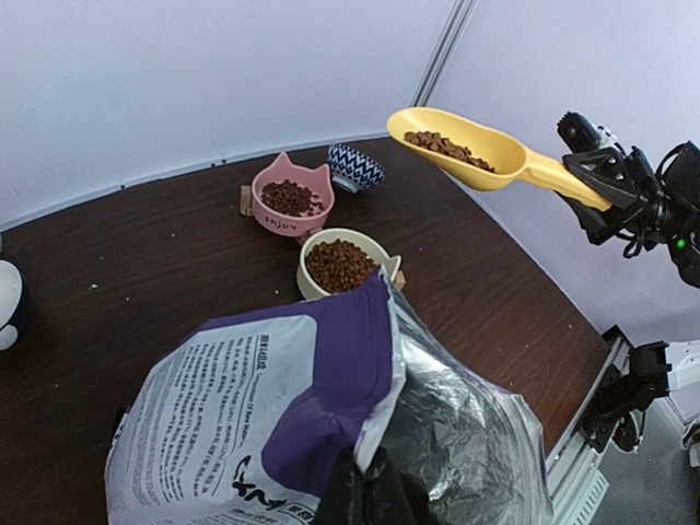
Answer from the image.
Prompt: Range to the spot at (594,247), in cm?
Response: 66.1

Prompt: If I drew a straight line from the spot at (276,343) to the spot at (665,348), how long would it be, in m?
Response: 0.558

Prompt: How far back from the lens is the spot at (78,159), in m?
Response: 0.441

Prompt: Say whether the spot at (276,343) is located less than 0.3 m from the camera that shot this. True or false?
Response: True.

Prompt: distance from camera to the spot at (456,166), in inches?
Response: 10.8

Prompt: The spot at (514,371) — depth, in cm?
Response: 51.7

